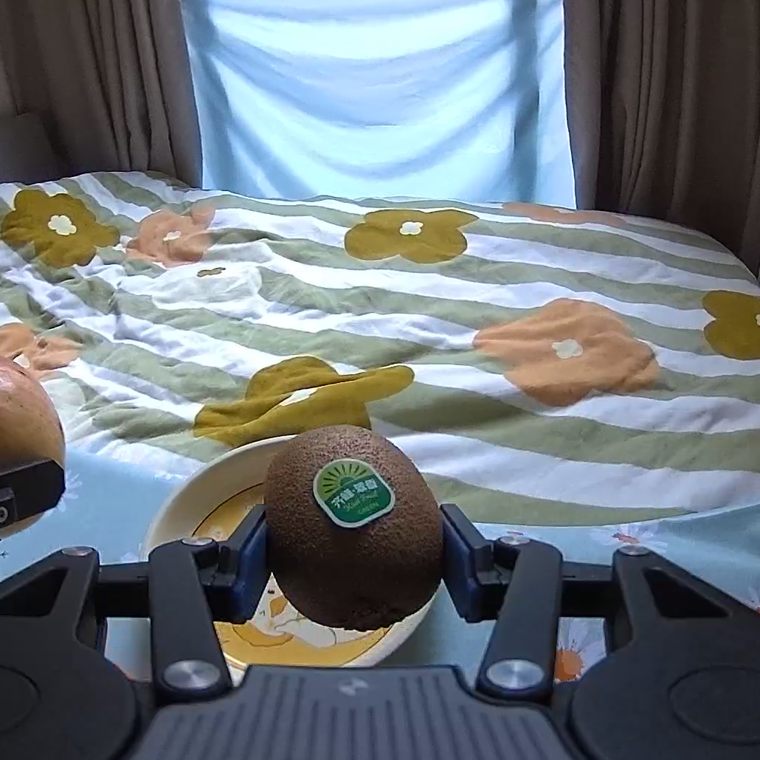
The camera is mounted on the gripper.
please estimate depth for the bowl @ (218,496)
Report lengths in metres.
0.40 m

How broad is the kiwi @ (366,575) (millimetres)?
40 mm

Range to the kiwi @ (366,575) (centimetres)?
12 cm

